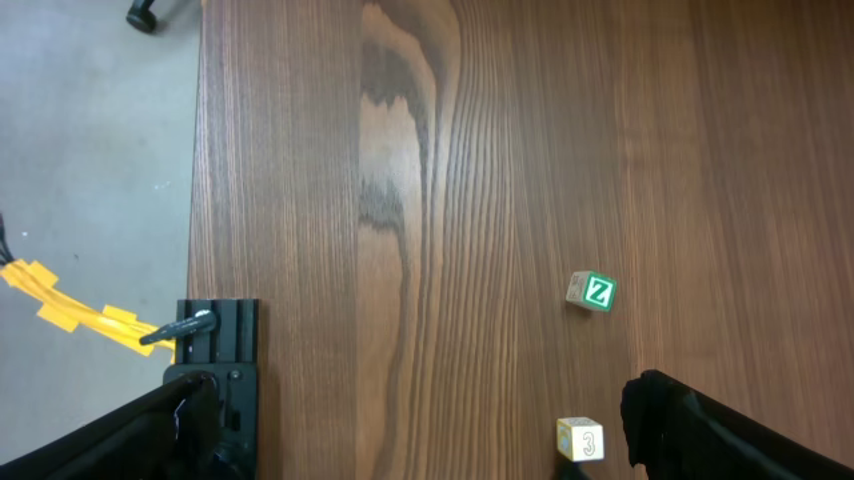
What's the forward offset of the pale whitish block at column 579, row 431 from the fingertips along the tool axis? 19.7 centimeters
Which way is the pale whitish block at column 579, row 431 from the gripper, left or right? right
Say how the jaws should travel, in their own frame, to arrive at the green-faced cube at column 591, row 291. right: 15.1 centimeters, then down: 14.5 centimeters, then forward: 26.7 centimeters
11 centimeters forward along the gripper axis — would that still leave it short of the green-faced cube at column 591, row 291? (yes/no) yes
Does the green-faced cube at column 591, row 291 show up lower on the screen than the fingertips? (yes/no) no
